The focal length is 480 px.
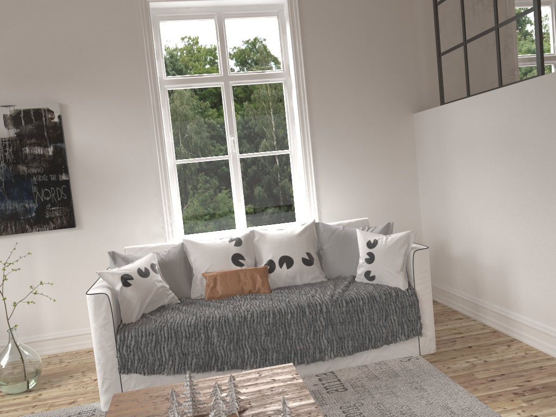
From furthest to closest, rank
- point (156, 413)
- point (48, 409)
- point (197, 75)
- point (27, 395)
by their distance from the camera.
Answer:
point (197, 75) > point (27, 395) > point (48, 409) > point (156, 413)

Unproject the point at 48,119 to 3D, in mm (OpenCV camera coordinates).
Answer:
(-1637, -634, 3437)

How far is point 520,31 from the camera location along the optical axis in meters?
2.83

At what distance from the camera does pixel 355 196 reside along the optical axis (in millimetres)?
3940

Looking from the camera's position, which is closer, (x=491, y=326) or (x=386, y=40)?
(x=491, y=326)

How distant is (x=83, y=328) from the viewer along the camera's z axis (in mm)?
3595

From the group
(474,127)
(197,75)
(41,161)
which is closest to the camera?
(474,127)

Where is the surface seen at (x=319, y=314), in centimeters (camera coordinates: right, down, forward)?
(23, 59, 270)

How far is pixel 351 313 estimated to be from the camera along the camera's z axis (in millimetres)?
2737

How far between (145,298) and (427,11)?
317 cm

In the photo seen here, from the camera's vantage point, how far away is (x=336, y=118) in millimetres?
3872

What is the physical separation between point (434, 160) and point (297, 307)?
1.78 meters

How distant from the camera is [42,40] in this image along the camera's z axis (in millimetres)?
3434

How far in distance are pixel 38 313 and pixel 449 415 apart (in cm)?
288

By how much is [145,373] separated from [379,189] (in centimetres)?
235

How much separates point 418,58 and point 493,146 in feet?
4.28

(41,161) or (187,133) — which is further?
(187,133)

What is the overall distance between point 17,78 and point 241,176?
1764 millimetres

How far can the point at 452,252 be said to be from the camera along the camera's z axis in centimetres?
363

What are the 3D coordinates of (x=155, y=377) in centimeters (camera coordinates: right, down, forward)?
(-66, 91, 258)

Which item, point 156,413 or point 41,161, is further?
point 41,161

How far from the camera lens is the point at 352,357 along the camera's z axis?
2784 millimetres

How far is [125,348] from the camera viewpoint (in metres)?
2.51
